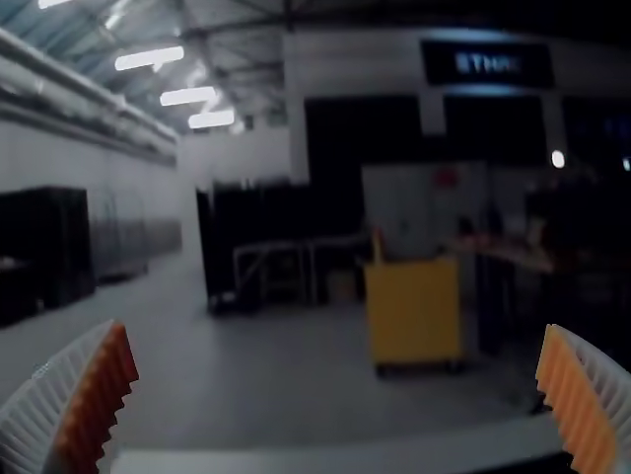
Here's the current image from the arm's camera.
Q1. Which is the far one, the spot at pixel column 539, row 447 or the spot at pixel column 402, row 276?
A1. spot at pixel column 402, row 276

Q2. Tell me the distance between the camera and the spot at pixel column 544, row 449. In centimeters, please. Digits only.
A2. 102.1

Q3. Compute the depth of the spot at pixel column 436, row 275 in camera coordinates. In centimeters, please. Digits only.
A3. 403.9

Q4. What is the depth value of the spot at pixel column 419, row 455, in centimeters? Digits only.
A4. 109.7

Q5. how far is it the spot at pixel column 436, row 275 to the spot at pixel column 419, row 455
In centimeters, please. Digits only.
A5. 300.3

